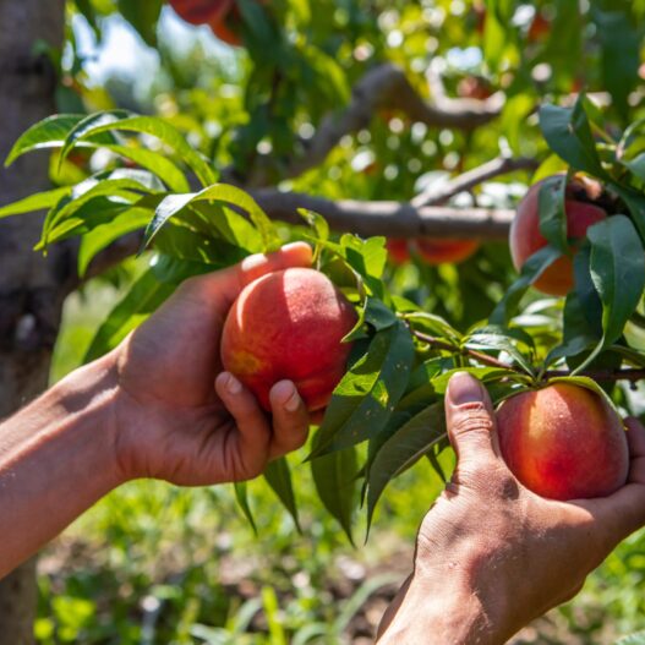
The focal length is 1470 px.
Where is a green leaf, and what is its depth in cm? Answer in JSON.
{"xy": [616, 274], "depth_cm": 78.3}
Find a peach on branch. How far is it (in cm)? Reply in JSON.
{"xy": [289, 335], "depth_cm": 80.9}
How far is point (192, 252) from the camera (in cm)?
86.8
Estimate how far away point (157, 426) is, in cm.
89.1
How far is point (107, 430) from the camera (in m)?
0.890
